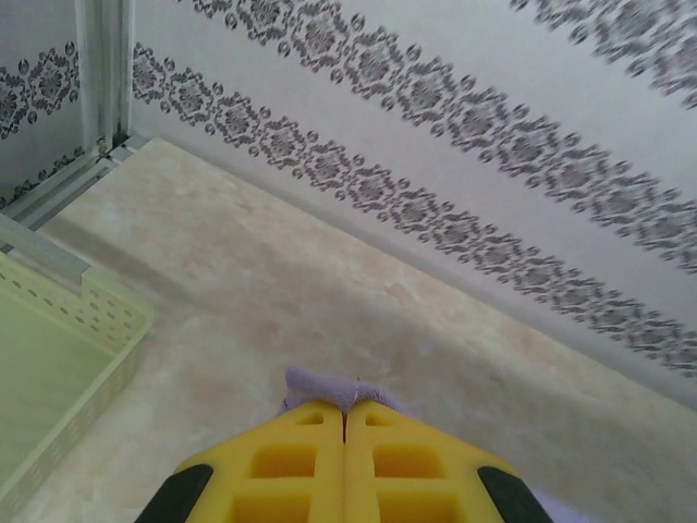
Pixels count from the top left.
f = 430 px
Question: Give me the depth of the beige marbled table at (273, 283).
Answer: around 47.0 cm

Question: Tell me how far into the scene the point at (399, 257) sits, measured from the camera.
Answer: around 57.1 cm

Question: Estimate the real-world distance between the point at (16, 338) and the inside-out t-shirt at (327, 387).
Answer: around 35.7 cm

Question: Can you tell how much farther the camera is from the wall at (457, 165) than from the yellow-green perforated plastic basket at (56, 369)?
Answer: around 13.7 cm

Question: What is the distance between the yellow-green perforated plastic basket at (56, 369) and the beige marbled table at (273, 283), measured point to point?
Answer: around 21.2 cm

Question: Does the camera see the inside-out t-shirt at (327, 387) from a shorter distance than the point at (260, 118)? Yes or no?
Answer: yes

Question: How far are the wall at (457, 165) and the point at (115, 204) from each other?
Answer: around 37.3 cm

